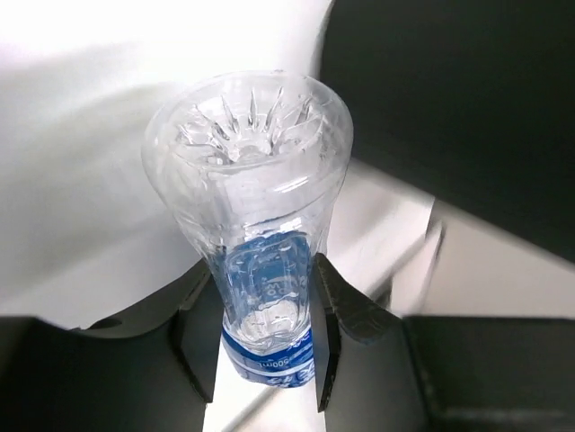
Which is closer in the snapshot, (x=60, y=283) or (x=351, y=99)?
(x=60, y=283)

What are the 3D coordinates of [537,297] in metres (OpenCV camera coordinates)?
(0.508, 0.154, 0.689)

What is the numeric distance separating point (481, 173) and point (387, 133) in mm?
65

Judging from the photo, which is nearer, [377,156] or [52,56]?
[52,56]

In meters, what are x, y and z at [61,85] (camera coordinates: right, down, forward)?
(-0.100, -0.061, 0.159)

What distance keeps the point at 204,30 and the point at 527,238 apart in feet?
0.72

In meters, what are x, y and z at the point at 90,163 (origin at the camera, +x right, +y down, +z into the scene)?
(-0.098, -0.029, 0.181)

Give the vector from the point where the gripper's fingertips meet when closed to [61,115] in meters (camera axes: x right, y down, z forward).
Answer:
(-0.097, -0.065, 0.014)

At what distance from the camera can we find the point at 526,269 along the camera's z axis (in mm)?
685

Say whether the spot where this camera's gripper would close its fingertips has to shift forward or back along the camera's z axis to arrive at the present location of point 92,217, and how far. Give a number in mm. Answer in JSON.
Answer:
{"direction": "forward", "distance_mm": 43}

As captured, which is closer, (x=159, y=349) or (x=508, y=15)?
(x=159, y=349)

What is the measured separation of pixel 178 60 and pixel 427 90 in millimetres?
146

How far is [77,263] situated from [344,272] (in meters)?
0.34

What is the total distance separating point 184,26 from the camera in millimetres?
189

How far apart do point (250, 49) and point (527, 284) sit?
732 millimetres

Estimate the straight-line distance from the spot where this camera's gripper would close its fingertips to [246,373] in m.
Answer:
0.06

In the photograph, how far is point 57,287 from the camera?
0.19 m

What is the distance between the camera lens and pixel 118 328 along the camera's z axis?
0.229 feet

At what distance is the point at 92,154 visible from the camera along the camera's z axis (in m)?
0.18

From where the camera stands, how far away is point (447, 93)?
8.01 inches

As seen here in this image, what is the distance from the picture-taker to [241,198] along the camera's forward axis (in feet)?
0.45

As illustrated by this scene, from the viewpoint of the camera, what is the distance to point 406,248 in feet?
2.01

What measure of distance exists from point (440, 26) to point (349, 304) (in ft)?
0.64

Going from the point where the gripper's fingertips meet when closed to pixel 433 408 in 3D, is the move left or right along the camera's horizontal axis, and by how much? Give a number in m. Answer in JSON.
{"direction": "right", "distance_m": 0.019}

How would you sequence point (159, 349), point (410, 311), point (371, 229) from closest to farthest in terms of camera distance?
point (159, 349) → point (371, 229) → point (410, 311)

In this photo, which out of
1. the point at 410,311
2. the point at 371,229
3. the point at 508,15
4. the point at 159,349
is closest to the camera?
the point at 159,349

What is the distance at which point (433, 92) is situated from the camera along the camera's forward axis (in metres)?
0.21
